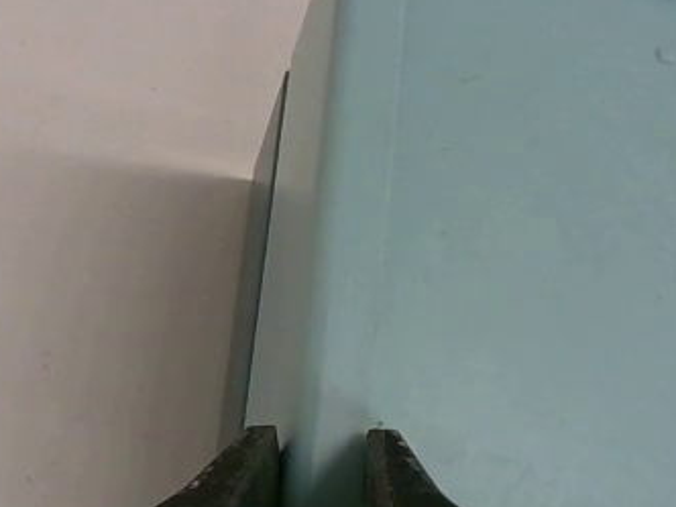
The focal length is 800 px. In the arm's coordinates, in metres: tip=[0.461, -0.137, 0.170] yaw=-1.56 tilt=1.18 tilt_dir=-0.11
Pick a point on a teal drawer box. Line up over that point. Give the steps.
Teal drawer box: pixel (642, 235)
Spot straight below the gripper: (334, 446)
Gap right in the picture ≈ 0.072 m
Gap up in the picture ≈ 0.051 m
Picture right, in the arm's axes = (cos(yaw), sin(yaw)) = (cos(-1.56), sin(-1.56)) = (0.011, -1.000)
Picture up, in the arm's axes = (-sin(yaw), cos(yaw)) = (1.000, 0.011)
Move = gap right * picture right + gap up * picture up = 0.072 * (0.011, -1.000) + 0.051 * (1.000, 0.011) = (0.052, -0.071) m
Goal = tip + move = (0.461, -0.137) + (0.052, -0.071) = (0.513, -0.208) m
Distance to move = sqrt(0.052^2 + (-0.071)^2) = 0.088 m
Already lined up (within 0.02 m)? 0.088 >= 0.02, so no
